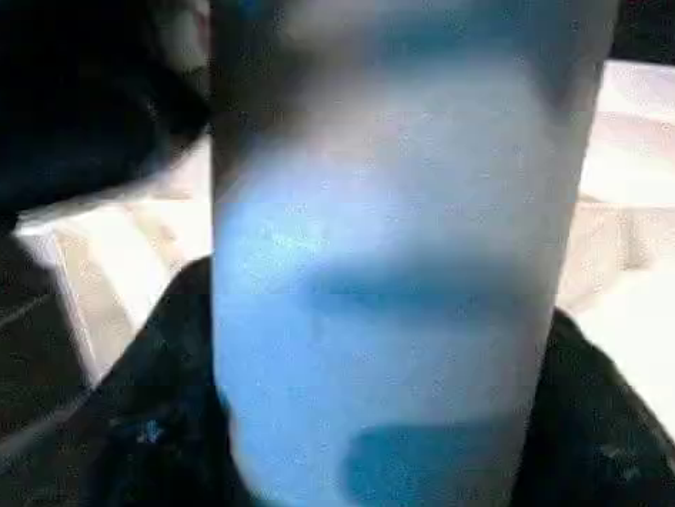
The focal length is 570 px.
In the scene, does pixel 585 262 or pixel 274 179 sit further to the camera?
pixel 585 262

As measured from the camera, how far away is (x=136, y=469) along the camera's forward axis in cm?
6.0

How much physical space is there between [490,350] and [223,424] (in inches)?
1.42

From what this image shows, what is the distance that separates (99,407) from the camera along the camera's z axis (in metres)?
0.065

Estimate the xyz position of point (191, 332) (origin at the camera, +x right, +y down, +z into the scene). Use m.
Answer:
(-0.021, 0.011, 0.078)

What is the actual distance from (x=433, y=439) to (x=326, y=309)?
21mm

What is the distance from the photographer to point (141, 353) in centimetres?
7.3

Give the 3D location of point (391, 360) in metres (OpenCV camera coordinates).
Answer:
(0.006, 0.012, 0.064)

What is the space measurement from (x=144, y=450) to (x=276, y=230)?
1.14 inches

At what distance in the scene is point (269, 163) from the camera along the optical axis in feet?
0.199

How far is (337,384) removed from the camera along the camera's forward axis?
0.214 ft

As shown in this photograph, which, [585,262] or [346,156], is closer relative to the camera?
[346,156]

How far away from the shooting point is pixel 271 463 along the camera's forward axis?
71mm

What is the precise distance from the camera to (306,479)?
0.070m

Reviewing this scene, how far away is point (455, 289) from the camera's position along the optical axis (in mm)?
63
